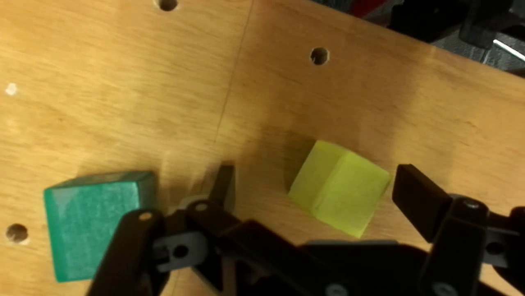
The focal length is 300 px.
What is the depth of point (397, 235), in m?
0.174
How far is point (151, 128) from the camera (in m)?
0.151
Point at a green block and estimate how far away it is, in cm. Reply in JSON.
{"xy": [88, 202], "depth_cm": 12.3}
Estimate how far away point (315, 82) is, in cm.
16.0
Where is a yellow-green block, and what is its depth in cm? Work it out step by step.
Pixel: (339, 185)
Opposite edges: (301, 168), (376, 206)
Size in pixels = √((376 - 301)² + (206 - 168)²) = 84 px
Physical size ≈ 4.1 cm
Depth = focal length × physical size / size in pixels = 300 × 4.1 / 84 = 14.6 cm
